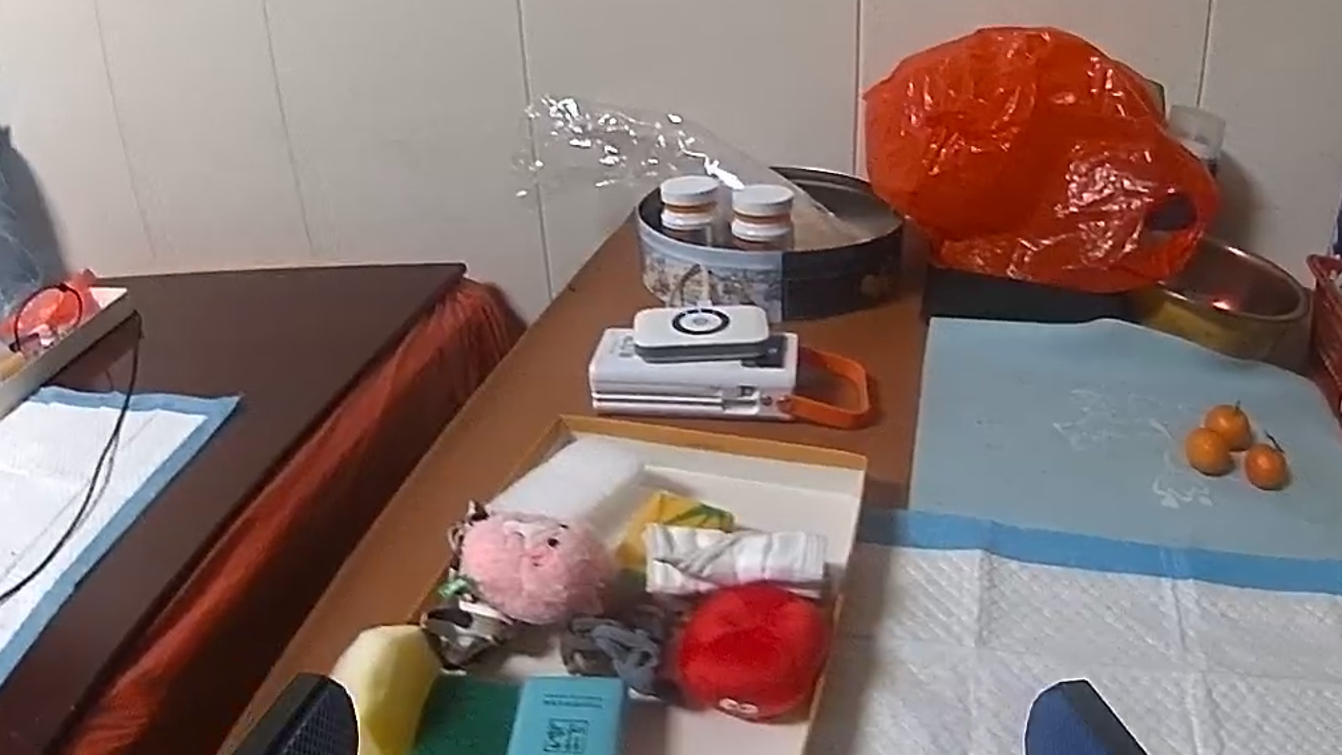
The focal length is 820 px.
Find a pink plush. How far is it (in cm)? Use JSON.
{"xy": [532, 566], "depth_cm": 38.6}
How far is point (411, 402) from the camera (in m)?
0.873
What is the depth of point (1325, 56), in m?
0.626
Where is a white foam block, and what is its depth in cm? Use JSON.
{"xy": [569, 480], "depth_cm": 47.9}
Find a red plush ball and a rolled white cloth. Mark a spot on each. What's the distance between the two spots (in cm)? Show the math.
Red plush ball: pixel (751, 653), depth ≈ 36.2 cm
Rolled white cloth: pixel (735, 560), depth ≈ 40.6 cm
Difference in the image plane ≈ 3.8 cm
Depth difference = 40.6 - 36.2 = 4.4 cm
Total distance = √(difference in the image plane² + depth difference²) = √(3.8² + 4.4²) = 5.8 cm
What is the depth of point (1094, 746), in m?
0.090
